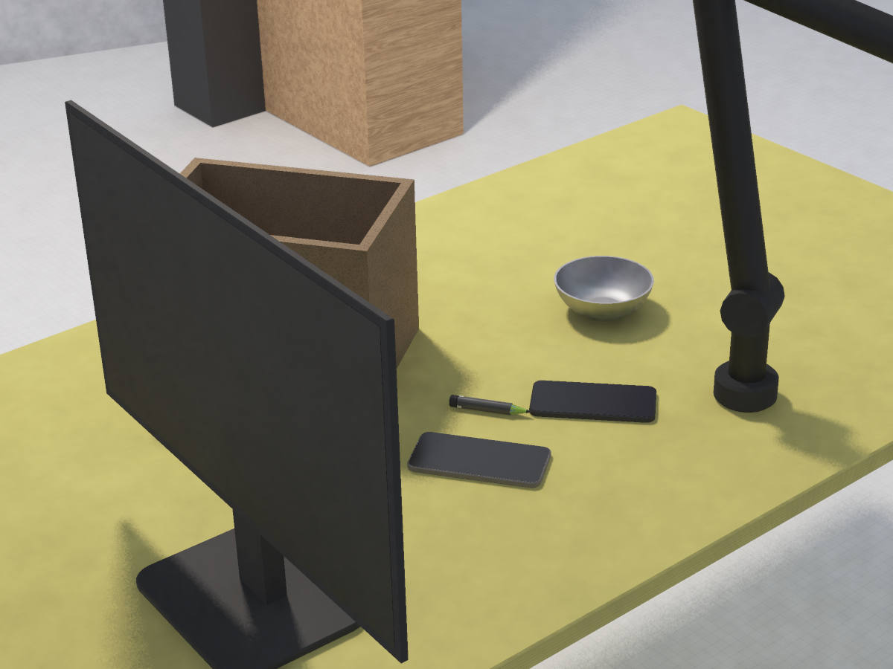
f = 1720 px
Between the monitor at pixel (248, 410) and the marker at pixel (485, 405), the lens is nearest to the monitor.
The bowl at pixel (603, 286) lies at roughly 2.36 m from the camera.
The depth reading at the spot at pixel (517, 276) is 2.41 m.
